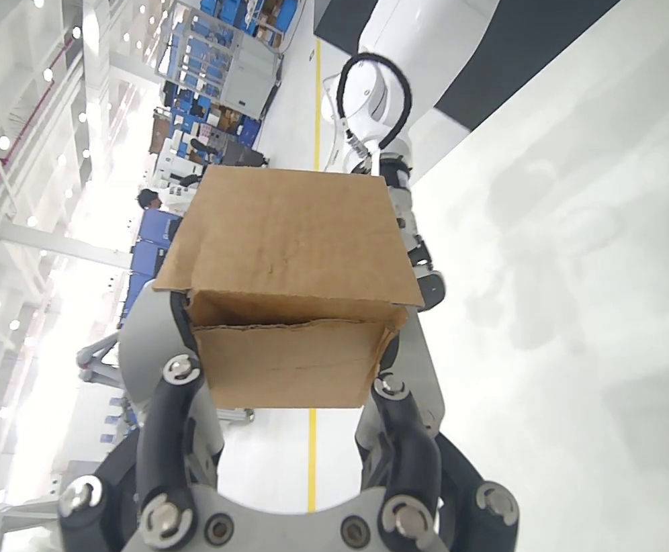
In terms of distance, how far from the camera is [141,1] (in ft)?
19.04

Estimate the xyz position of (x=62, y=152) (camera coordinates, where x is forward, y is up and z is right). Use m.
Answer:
(6.172, 2.704, -5.775)

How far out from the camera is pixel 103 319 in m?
5.65

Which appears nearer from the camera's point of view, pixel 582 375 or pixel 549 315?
pixel 582 375

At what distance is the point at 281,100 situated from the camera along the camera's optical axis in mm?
5206

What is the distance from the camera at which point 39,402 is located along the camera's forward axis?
496.5 centimetres

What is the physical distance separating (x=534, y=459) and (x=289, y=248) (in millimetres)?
475

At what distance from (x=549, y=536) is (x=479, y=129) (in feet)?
2.11

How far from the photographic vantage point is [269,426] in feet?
8.53

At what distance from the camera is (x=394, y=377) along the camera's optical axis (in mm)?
90

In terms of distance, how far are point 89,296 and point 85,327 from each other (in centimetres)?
62.2

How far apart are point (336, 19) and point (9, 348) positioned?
26.704ft

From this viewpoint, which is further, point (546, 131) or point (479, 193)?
point (479, 193)

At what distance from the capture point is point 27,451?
4637 mm

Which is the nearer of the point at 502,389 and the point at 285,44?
the point at 502,389

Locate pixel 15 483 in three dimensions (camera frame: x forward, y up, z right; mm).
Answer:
(4394, -3681, -5684)

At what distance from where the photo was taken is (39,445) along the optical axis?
471.3cm

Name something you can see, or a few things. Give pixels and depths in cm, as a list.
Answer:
- carton [293, 250]: 11.0 cm
